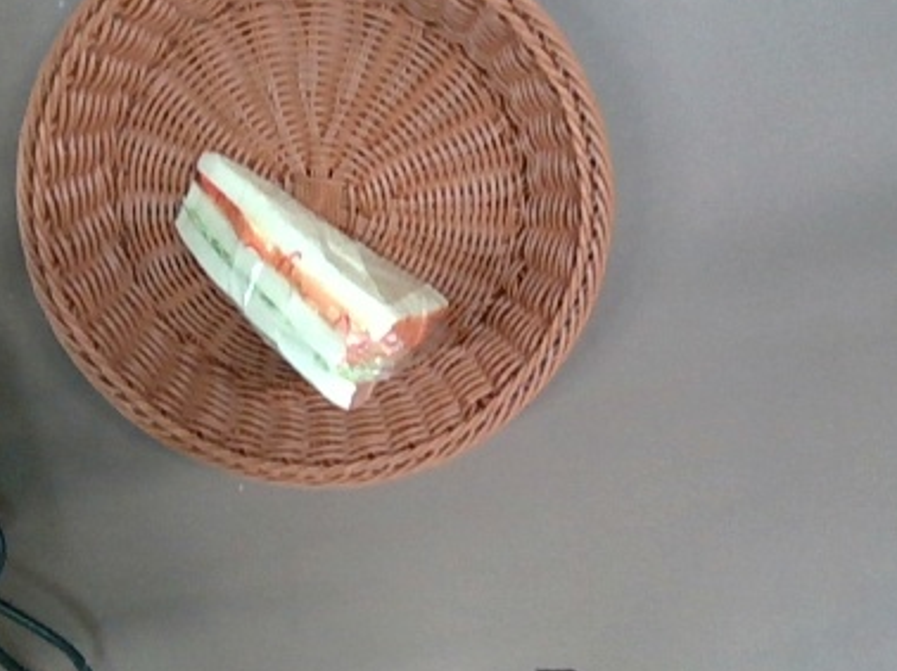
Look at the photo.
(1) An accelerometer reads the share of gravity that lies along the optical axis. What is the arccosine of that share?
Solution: 19 deg.
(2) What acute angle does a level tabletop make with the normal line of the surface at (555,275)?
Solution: 22 deg.
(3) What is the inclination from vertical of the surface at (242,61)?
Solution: 83 deg.
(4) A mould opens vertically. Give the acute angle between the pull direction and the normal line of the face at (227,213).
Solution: 45 deg.
